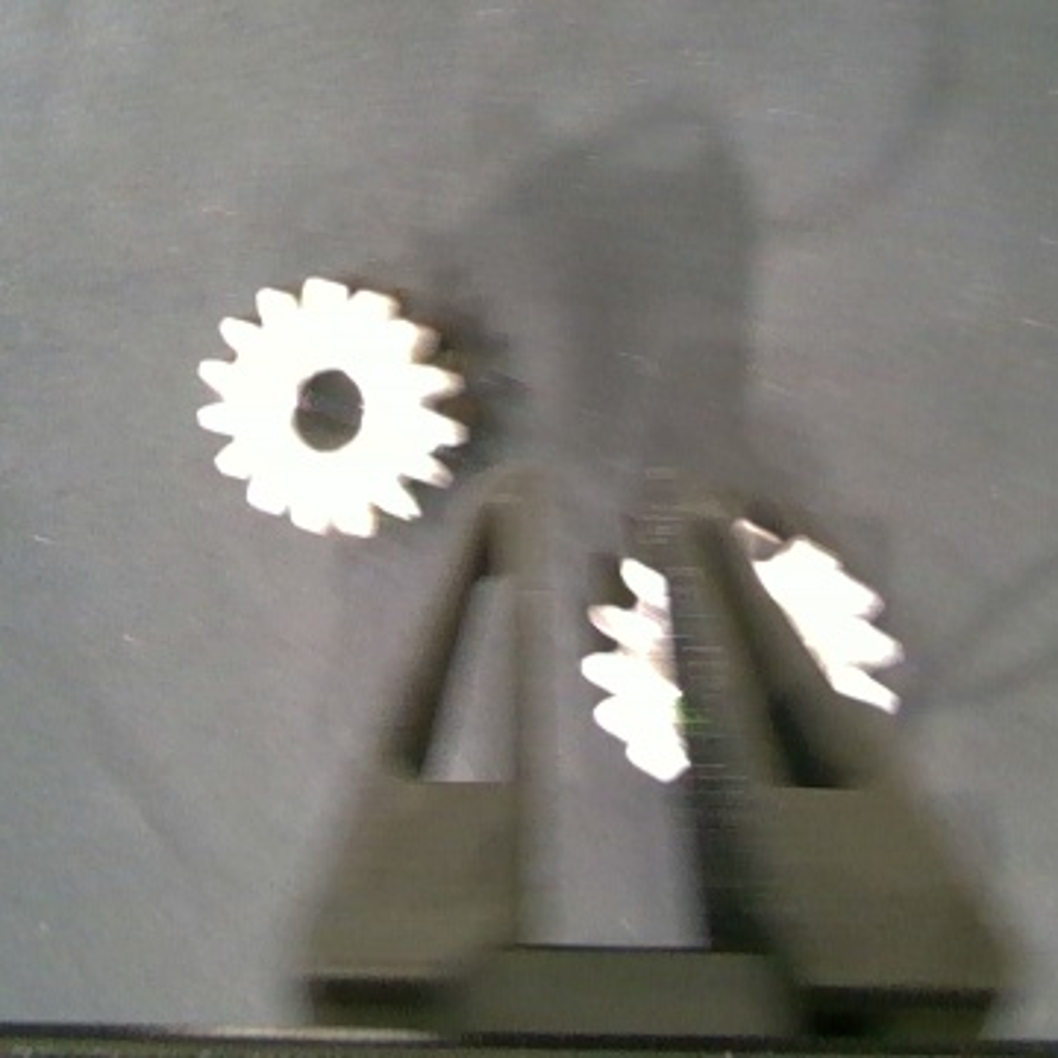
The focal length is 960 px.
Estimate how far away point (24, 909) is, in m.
0.22
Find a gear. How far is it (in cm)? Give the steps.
Pixel: (327, 386)
Opposite edges: (287, 512), (379, 296)
Size in the image = √((379 - 287)² + (512 - 296)²) = 235 px
Physical size ≈ 4.3 cm
Distance from the camera = focal length × physical size / size in the image = 960 × 4.3 / 235 = 17.6 cm
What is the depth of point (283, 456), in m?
0.17
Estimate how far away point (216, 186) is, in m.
0.18
